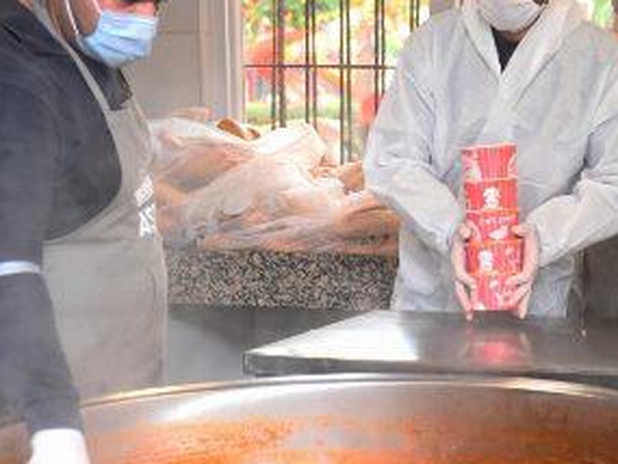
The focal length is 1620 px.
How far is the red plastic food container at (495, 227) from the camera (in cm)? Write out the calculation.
Edges: (464, 224), (519, 222)
True span ≈ 9.4 cm
Span in pixels = √((519 - 464)² + (224 - 222)²) = 55 px
Distance from the camera = focal length · true span / span in pixels = 1620 · 9.4 / 55 = 276.9 cm
